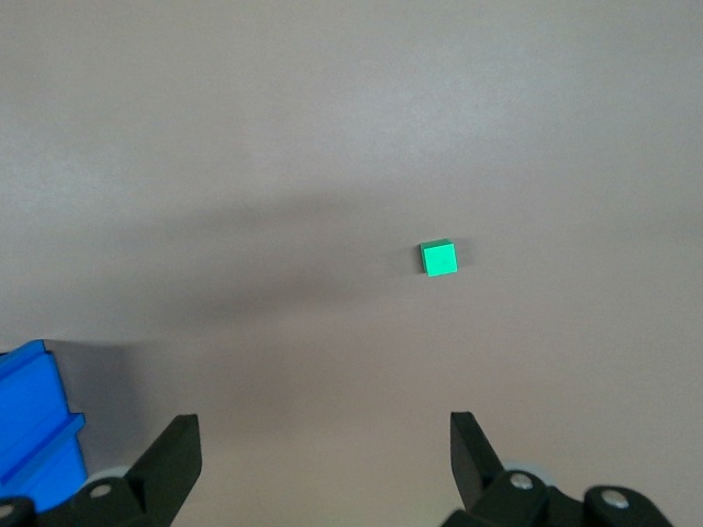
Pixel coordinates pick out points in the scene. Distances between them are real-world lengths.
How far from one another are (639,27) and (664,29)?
2.6 cm

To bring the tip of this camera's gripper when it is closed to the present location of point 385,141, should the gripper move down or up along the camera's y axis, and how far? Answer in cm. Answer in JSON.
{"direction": "up", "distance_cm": 20.7}

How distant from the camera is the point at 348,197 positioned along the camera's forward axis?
0.522m

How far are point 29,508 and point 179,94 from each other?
49.0 cm

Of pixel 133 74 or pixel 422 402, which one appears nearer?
pixel 133 74

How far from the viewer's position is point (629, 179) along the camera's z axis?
0.510m

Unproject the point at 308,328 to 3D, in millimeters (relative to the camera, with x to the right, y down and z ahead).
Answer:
(-61, 85, 566)

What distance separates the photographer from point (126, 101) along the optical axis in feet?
1.633

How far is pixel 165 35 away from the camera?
1.572ft

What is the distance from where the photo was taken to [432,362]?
575 mm

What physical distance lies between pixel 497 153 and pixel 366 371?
0.327 metres

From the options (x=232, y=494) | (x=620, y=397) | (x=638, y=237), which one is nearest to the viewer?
(x=638, y=237)

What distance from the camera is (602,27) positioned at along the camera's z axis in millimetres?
470

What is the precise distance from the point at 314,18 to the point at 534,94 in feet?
0.871

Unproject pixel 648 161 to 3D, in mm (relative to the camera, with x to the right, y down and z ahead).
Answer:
(353, -124, 505)

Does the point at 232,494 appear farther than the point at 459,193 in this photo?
Yes

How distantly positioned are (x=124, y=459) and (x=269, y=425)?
22.7 centimetres

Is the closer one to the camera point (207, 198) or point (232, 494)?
point (207, 198)

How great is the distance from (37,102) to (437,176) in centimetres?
48.4

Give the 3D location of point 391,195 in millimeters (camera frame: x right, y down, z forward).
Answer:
(46, -85, 521)

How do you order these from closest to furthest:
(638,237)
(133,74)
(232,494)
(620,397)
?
(133,74), (638,237), (620,397), (232,494)

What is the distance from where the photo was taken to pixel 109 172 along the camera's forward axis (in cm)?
51.9

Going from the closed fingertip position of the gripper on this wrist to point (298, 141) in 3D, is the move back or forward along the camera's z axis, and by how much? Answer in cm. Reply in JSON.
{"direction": "forward", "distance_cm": 34.2}

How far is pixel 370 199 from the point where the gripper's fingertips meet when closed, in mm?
386

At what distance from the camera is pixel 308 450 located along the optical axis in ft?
2.012

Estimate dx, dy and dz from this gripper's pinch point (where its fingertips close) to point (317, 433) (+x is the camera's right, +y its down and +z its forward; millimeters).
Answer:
(-41, 180, 442)

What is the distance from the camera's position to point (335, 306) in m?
0.558
